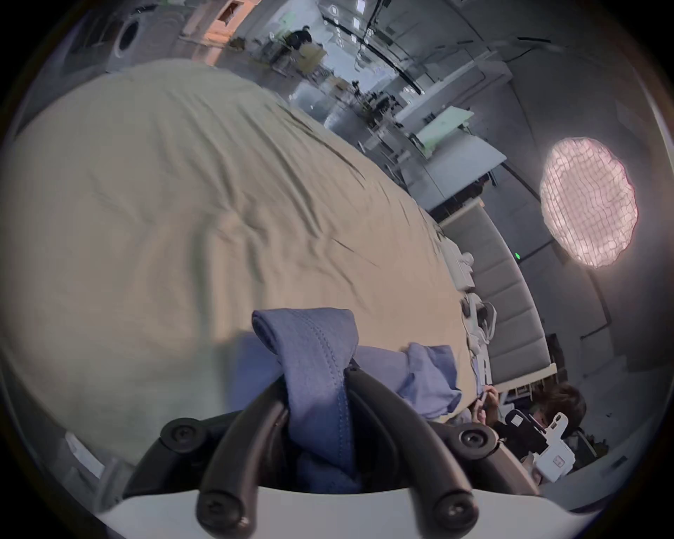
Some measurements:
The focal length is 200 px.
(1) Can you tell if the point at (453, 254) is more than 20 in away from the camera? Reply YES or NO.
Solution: YES
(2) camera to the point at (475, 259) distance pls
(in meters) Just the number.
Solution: 1.026
